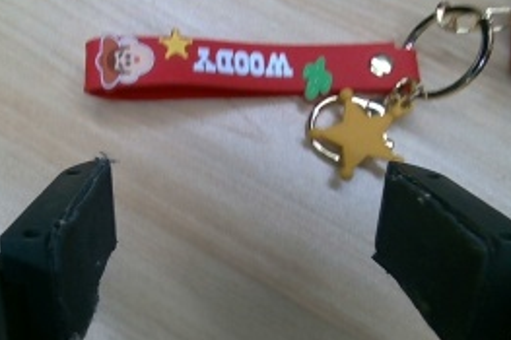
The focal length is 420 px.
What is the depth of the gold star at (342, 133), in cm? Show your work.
Real span ~ 2.4 cm
Endpoints: (314, 129), (389, 140)
Apparent span = sqrt((389 - 314)**2 + (140 - 129)**2) = 76 px
Distance = focal length * real span / apparent span = 420 * 2.4 / 76 = 13.3 cm
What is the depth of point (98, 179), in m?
0.090
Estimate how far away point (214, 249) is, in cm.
12.8
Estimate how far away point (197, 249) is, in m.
0.128
